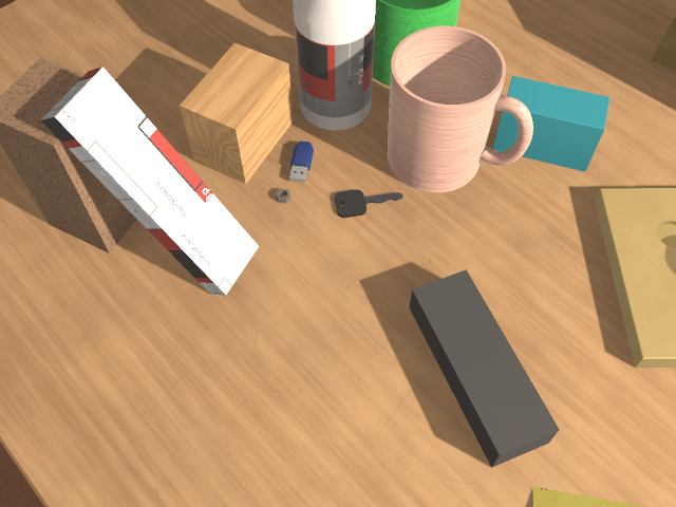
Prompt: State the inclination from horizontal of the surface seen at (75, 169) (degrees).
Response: About 90°

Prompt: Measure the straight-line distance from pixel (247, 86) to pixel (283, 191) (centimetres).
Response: About 8.1 cm

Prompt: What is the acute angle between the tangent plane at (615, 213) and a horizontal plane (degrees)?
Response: About 0°

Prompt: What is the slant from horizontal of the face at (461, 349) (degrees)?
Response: About 0°

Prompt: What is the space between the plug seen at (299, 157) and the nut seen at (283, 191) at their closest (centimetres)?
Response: About 1.0 cm

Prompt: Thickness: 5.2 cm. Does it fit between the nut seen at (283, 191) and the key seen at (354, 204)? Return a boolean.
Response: False

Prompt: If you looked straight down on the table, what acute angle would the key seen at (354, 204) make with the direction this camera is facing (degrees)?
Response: About 81°

